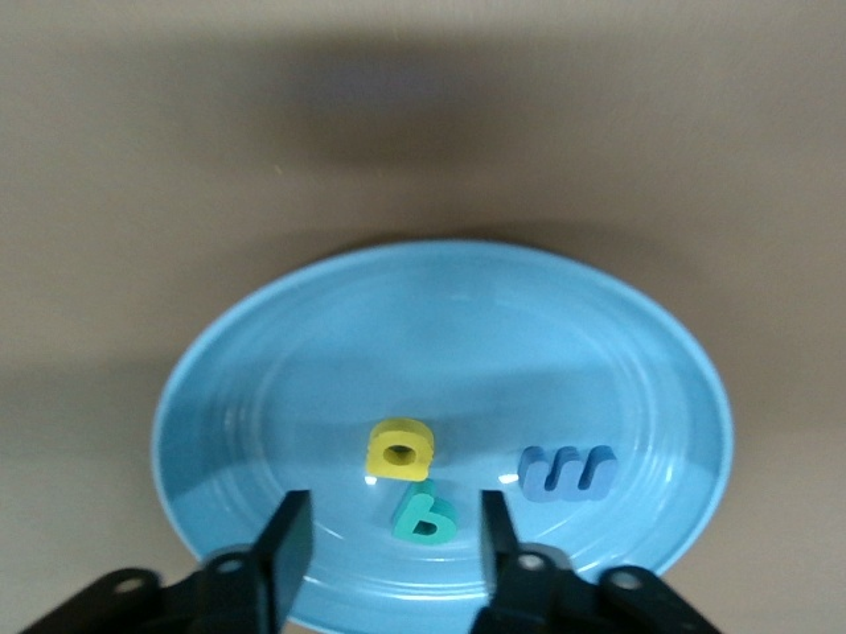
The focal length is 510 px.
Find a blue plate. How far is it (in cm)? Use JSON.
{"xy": [516, 349], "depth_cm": 17.1}
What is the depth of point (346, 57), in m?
0.130
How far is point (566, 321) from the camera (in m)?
0.164
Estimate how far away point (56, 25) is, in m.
0.125
